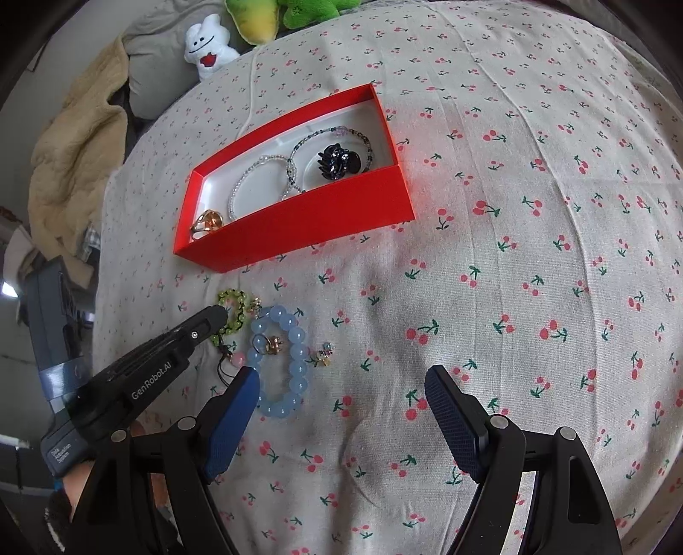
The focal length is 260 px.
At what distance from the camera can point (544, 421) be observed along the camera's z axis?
4.02 inches

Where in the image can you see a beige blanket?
(77,162)

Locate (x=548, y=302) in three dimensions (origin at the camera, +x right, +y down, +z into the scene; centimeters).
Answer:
(11.8, 0.1, 11.9)

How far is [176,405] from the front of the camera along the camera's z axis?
0.203 metres

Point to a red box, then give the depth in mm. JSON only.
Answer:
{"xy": [308, 217], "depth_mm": 156}

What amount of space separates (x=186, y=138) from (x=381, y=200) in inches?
15.56

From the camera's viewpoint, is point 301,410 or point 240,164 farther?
point 240,164

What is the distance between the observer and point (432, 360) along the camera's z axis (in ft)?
0.452

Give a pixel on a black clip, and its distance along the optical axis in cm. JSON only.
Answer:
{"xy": [337, 164], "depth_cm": 14.5}

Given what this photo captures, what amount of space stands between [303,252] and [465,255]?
0.114 metres

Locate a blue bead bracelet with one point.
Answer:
(293, 362)

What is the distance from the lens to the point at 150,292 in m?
0.255

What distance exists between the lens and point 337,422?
0.494 ft

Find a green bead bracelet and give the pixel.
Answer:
(232, 298)

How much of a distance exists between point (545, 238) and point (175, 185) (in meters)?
0.422

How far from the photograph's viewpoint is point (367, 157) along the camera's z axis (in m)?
0.151

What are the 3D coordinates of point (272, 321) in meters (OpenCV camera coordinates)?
(-0.051, 0.015, 0.187)

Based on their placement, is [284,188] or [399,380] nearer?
[399,380]

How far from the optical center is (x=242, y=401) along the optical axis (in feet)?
0.295

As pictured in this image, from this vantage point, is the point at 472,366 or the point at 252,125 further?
the point at 252,125

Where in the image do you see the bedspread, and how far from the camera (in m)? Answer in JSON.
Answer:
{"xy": [533, 256], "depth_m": 0.126}

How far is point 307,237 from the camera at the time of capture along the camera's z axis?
181 millimetres

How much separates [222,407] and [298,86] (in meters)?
0.347
